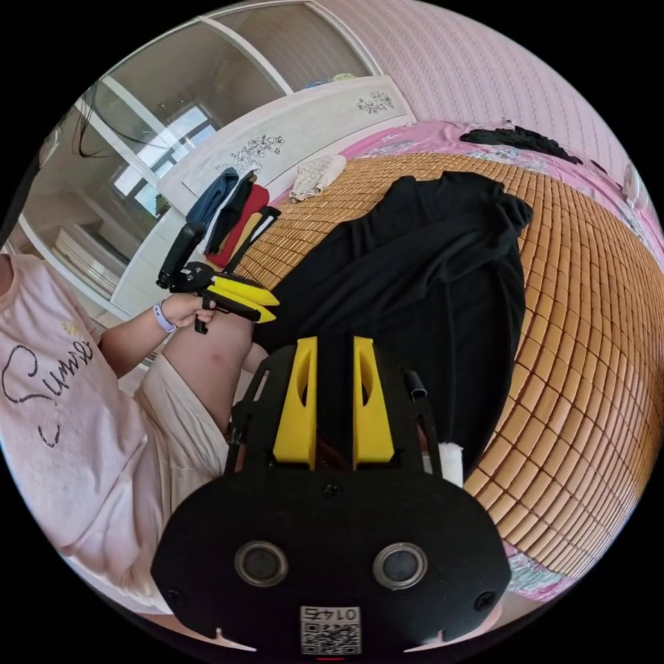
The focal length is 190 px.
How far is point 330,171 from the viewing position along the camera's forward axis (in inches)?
27.39

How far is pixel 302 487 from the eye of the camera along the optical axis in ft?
0.145

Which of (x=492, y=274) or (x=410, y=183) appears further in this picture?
(x=410, y=183)

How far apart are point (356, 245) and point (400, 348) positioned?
0.241 m

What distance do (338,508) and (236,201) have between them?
2.805ft

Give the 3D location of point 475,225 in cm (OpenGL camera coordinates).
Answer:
(27.8, 21.9, -27.7)

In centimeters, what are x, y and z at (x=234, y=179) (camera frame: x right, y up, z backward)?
(-36.1, 58.5, -51.5)

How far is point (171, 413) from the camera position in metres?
0.277

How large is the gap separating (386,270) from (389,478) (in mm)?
324

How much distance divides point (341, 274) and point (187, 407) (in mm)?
408

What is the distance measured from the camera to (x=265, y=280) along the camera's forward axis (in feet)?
1.726

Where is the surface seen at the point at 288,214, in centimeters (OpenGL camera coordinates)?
(-19.2, 53.9, -73.3)

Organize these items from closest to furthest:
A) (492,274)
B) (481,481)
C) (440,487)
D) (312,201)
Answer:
(440,487)
(481,481)
(492,274)
(312,201)

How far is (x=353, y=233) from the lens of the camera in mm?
390

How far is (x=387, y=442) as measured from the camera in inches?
2.41

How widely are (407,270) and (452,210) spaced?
0.211m

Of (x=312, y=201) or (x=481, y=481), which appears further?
(x=312, y=201)

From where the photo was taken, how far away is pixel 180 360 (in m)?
0.347

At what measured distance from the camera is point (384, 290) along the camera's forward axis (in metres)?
0.303

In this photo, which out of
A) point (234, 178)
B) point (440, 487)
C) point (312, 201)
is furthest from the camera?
point (312, 201)

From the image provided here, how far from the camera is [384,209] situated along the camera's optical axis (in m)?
0.391

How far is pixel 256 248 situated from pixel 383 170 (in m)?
0.610

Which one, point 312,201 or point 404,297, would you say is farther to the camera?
point 312,201
